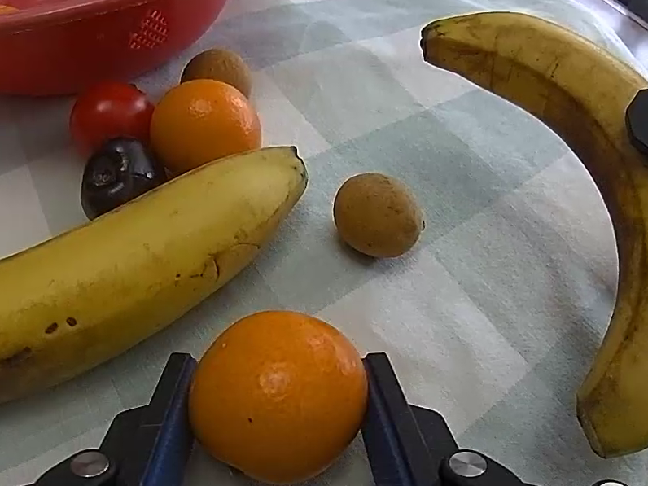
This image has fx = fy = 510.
Query: How wide is the orange at (x=281, y=389), for grasping purposes in centimetres?
Result: 4 centimeters
Query: the kiwi at (x=375, y=213) how wide
I need it in centimetres.
Result: 3 centimeters
Query: Please report the distance between the lens and the brown kiwi-like fruit at (x=226, y=66). I need it in centimetres.
Result: 18 centimeters
Query: From where this photo was taken, how far away is the kiwi at (x=375, y=213) in centimetres?
Result: 15 centimeters
